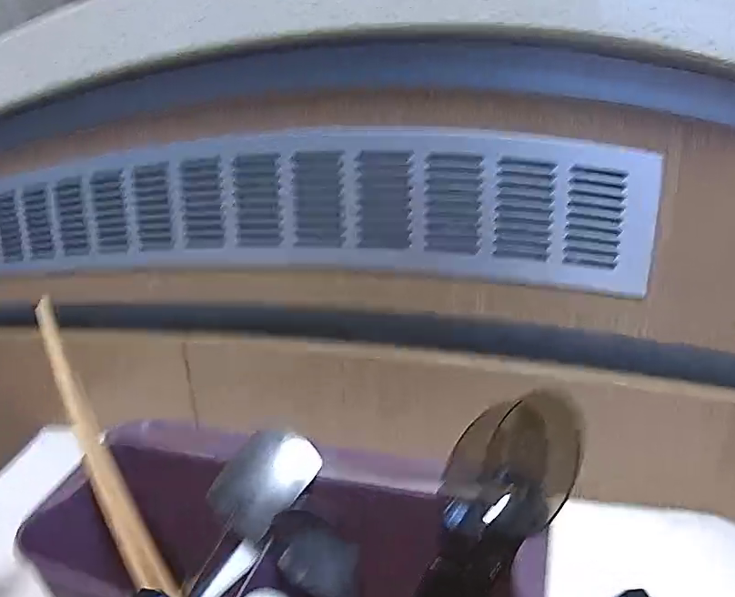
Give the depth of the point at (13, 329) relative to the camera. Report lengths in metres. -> 0.409 m.
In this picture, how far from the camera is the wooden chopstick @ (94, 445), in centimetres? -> Its depth is about 19.9 cm.
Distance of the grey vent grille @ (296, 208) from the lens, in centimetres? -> Maybe 31.0 cm.
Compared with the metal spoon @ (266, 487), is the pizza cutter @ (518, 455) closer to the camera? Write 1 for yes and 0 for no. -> 1
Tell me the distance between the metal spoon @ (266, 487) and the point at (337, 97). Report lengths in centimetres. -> It comes to 19.9 cm.
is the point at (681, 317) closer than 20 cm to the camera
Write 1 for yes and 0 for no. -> 0
